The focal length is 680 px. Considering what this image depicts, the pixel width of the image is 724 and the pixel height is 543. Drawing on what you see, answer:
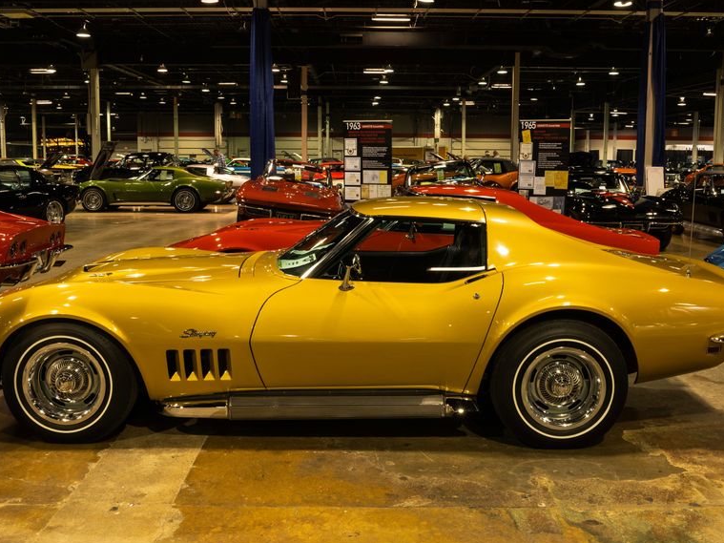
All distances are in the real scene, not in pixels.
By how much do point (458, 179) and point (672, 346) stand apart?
16.0m

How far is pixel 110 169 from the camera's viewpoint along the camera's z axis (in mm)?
20289

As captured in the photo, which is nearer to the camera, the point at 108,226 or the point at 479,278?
the point at 479,278

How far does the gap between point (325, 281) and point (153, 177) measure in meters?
17.6

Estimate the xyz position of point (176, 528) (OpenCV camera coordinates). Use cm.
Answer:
(-80, 110, 296)

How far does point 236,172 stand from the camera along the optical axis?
2628 centimetres

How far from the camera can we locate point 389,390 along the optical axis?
12.2 ft

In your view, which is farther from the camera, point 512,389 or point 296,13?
point 296,13

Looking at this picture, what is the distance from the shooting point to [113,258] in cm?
505

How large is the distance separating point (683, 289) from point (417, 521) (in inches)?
77.6

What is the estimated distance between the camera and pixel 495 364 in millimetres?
3714

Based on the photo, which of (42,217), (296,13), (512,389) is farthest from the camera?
(296,13)

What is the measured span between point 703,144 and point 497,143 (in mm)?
18237

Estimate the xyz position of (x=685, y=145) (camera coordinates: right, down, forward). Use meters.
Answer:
(28.39, -11.06, 60.13)

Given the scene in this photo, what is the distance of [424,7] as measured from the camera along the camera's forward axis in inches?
759

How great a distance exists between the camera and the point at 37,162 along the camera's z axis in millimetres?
30682

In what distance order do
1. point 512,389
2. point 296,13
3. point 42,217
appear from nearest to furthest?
point 512,389 → point 42,217 → point 296,13

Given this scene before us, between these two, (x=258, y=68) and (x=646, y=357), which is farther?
(x=258, y=68)

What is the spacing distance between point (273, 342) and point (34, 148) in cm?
4551

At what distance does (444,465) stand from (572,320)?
104 cm

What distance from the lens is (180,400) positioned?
3.70m

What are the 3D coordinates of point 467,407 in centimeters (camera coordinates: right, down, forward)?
(57, 73, 374)

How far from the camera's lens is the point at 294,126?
5249cm
